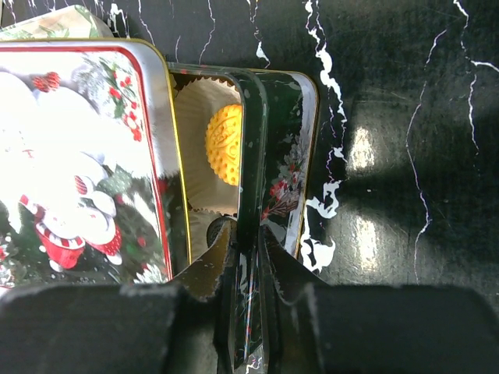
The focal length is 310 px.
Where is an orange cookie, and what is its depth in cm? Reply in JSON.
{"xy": [224, 144], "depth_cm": 17.6}
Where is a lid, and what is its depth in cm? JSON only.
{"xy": [78, 139], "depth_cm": 15.8}
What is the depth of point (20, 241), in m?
0.21
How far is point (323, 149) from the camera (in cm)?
15.9
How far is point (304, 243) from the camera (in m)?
0.18
